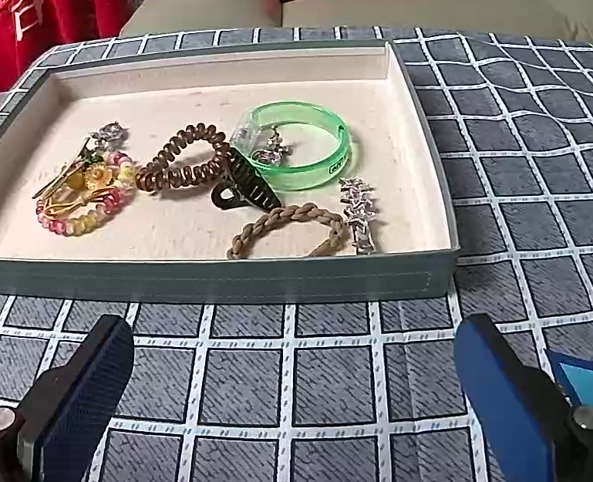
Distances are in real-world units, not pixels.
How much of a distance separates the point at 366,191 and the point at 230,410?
14.3 cm

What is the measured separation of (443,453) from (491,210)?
0.143 m

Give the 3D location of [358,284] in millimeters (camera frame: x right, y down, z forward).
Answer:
(27, 20, 211)

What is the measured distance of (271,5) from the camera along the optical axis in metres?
0.729

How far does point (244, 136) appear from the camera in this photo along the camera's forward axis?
283 mm

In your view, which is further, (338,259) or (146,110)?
(146,110)

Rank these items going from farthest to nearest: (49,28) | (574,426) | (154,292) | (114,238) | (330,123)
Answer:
1. (49,28)
2. (330,123)
3. (114,238)
4. (154,292)
5. (574,426)

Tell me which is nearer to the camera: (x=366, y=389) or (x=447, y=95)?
(x=366, y=389)

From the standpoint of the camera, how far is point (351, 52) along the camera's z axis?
1.107ft

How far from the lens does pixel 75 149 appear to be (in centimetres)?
31.5

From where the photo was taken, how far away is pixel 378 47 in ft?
1.095

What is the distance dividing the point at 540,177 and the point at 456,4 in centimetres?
54.2

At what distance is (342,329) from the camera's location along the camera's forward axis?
0.700 ft

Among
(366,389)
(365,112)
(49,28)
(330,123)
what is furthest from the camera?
(49,28)

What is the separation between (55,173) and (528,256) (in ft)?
0.995

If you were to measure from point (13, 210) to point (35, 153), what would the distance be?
0.061 meters

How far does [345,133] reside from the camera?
28.4cm

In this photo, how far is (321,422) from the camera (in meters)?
0.184

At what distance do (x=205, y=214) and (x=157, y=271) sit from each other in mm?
66

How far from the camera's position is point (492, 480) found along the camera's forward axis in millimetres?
160

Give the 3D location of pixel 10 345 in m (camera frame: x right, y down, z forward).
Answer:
(-0.148, 0.058, 0.211)

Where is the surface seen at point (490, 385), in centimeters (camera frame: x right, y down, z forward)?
(3.7, 2.9, 8.4)

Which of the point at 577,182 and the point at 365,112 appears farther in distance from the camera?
the point at 365,112
